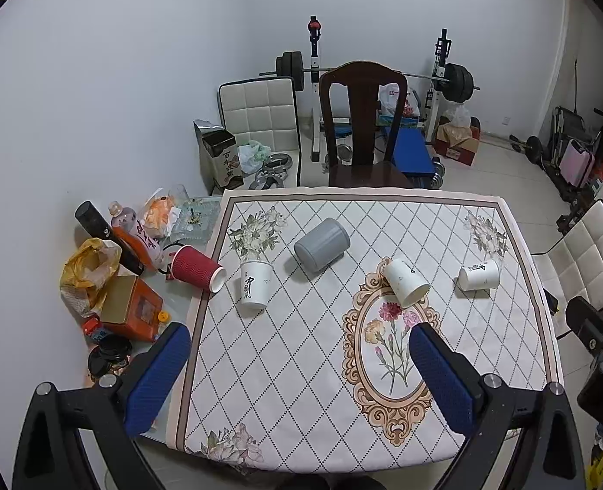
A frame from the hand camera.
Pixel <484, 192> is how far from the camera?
Pixel <484, 192> lies at roughly 1713 millimetres from the camera.
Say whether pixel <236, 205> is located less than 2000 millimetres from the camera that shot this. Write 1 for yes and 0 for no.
1
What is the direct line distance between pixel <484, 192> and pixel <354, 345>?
Pixel <484, 192> and pixel <354, 345> sit about 1925 millimetres from each other.
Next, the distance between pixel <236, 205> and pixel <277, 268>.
The real-world distance between pixel <236, 205> and pixel <277, 268> is approximately 246 millimetres.
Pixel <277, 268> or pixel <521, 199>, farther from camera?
Between pixel <277, 268> and pixel <521, 199>, the one lying at greater depth is pixel <521, 199>.
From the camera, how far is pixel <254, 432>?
In camera coordinates, pixel <254, 432> has a depth of 394 millimetres.
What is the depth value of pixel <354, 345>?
From the viewpoint of this photo, pixel <354, 345> is 486 millimetres away.
